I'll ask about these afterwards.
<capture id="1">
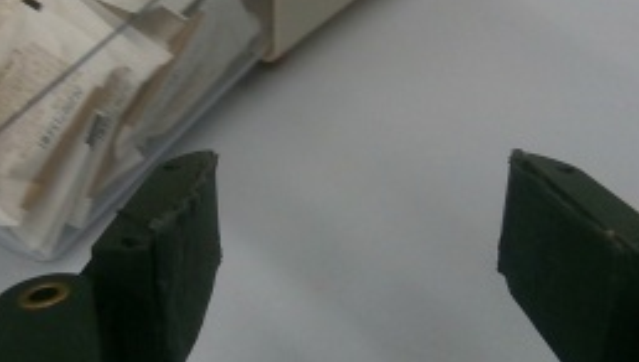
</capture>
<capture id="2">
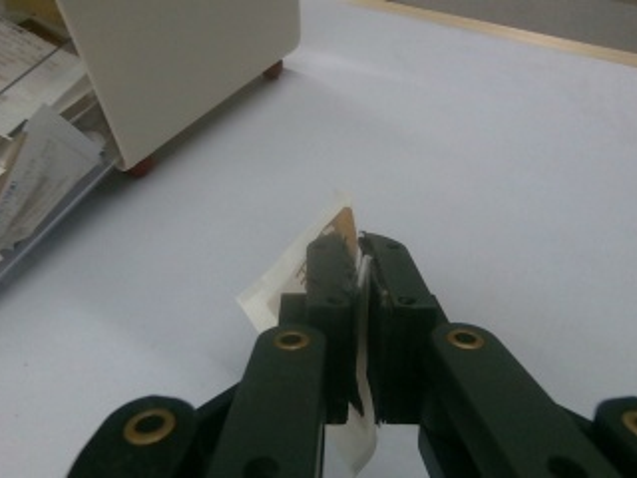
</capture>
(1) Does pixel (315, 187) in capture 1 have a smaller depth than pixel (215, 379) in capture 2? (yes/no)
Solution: No
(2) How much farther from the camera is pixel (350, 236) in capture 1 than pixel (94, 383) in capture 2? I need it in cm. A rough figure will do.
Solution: 3 centimeters
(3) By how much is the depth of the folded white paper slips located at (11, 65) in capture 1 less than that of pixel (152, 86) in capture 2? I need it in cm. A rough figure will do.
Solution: 4 centimeters
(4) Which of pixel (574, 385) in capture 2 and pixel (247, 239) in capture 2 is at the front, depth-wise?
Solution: Pixel (574, 385) in capture 2
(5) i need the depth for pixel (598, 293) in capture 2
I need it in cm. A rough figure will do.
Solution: 19 centimeters
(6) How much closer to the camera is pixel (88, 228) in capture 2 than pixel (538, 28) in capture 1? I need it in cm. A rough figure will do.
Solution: 6 centimeters
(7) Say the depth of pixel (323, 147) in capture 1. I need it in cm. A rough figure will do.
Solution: 21 centimeters
